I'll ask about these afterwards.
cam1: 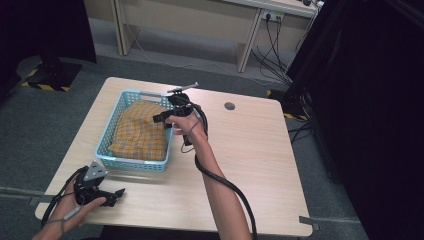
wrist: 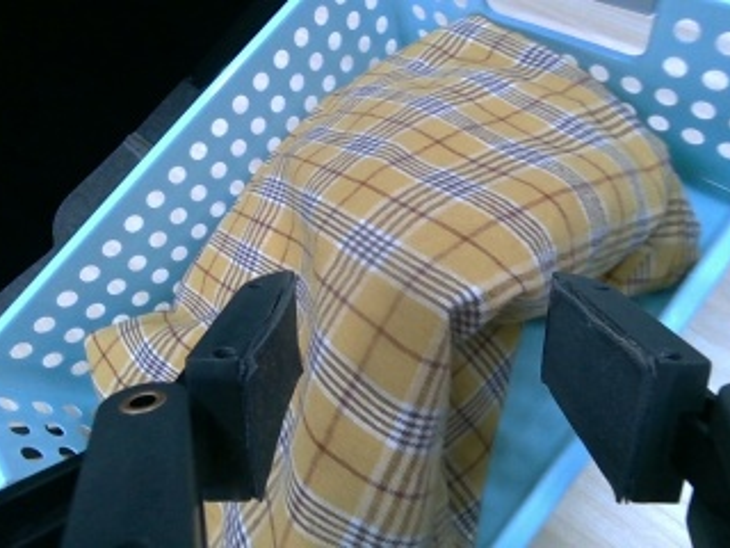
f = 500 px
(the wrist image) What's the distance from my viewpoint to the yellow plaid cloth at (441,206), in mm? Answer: 137 millimetres
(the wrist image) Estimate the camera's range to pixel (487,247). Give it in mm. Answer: 120 millimetres
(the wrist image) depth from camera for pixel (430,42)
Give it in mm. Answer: 244 millimetres
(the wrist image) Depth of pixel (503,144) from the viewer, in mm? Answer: 165 millimetres
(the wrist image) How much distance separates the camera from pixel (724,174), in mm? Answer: 205 millimetres
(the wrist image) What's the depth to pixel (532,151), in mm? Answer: 161 millimetres
